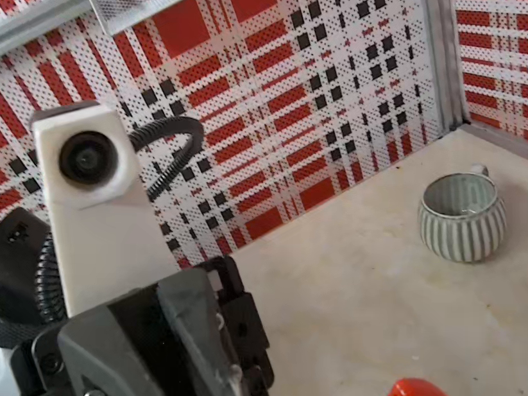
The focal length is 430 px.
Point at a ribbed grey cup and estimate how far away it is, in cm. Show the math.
Pixel: (468, 227)
Opposite edges: (446, 175), (477, 260)
Apparent size = sqrt((477 - 446)^2 + (260 - 175)^2) = 90 px
Actual size ≈ 10.8 cm
Depth = focal length * actual size / apparent size = 430 * 10.8 / 90 = 51.6 cm
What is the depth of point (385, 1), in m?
0.709
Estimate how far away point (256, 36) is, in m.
0.674
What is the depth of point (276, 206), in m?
0.815
